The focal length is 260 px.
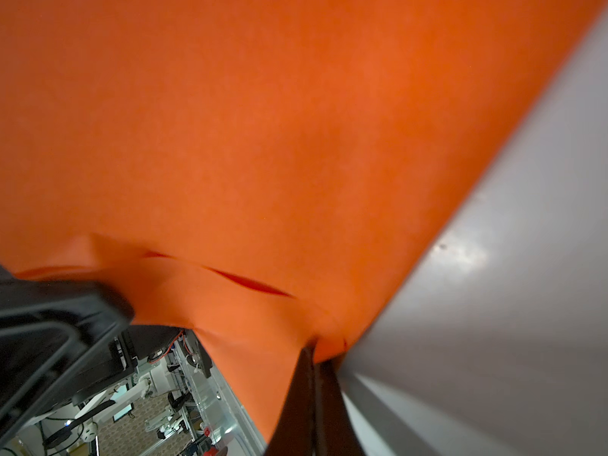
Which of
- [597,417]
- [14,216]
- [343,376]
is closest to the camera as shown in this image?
[597,417]

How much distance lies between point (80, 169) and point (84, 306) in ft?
0.110

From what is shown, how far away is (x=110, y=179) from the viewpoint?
63 mm

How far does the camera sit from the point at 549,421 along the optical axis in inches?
1.70

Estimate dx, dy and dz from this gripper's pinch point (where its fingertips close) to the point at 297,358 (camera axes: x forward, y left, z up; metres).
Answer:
(-0.006, 0.004, 0.004)

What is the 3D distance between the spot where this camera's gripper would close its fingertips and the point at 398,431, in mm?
34

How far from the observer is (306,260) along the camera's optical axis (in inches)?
2.68

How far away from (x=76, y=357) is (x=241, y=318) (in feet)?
0.159

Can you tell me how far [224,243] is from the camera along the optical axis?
70 mm

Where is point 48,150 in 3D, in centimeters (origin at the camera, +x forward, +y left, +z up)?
(6.0, 5.8, 1.7)

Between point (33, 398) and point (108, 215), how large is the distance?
0.062m

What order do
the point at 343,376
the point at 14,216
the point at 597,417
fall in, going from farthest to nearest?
the point at 343,376, the point at 14,216, the point at 597,417

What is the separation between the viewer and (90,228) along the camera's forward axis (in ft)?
0.225

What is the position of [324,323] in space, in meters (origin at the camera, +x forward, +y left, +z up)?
(0.079, -0.006, -0.027)

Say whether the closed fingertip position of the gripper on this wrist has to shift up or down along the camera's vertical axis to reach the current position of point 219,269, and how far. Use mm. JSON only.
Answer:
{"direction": "up", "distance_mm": 35}

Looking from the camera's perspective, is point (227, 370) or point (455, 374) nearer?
point (455, 374)

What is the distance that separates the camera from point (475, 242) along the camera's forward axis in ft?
0.141

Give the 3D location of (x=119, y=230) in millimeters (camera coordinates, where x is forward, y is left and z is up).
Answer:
(70, 49, 0)

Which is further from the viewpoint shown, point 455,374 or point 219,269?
point 219,269

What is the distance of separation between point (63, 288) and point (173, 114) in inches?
2.10

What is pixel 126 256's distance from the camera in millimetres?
73

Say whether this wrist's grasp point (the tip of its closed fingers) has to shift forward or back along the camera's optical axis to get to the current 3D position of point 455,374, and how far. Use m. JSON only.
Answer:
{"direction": "back", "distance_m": 0.042}

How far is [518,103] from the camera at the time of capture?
33 millimetres

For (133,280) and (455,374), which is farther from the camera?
(133,280)

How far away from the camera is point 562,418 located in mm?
41
